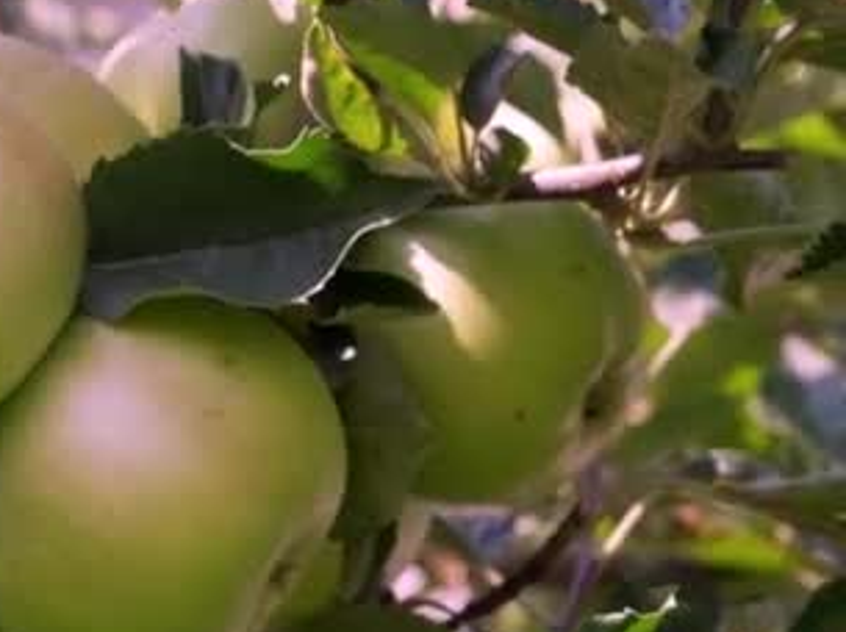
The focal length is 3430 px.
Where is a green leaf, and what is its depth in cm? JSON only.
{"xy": [231, 220], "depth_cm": 62.0}
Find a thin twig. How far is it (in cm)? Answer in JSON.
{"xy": [636, 173], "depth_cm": 64.9}
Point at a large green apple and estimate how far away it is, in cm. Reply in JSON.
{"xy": [148, 492], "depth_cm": 60.2}
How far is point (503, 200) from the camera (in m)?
0.66
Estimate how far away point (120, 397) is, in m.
0.61
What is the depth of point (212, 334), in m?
0.62
